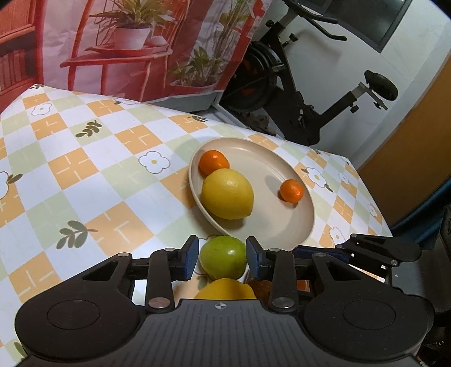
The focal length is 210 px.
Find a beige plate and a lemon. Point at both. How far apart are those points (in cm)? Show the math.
Beige plate: pixel (281, 224), depth: about 28.7 cm
Lemon: pixel (227, 194), depth: about 22.3 cm
Gap across the image: about 8.9 cm
Depth gap = 28.7 - 22.3 = 6.4 cm
Total distance = sqrt(gap across the image^2 + depth gap^2) = sqrt(8.9^2 + 6.4^2) = 11.0 cm
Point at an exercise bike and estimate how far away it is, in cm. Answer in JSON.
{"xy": [252, 88], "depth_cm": 118.8}
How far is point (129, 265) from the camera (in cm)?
8.5
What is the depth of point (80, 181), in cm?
21.2
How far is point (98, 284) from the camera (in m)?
0.063
